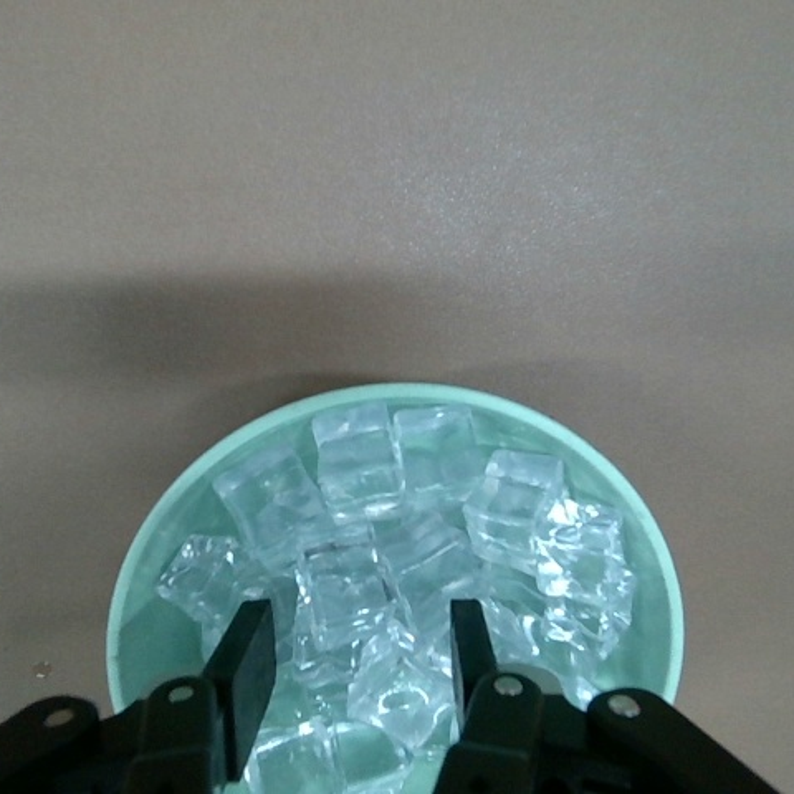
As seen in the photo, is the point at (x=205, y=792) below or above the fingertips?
Below

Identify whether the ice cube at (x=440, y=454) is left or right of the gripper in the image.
Right

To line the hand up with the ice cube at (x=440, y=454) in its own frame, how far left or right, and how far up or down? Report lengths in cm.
Right by 2.1 cm; up by 4.5 cm

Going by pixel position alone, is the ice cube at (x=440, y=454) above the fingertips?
Yes

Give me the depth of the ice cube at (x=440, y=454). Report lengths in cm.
Around 16.4 cm

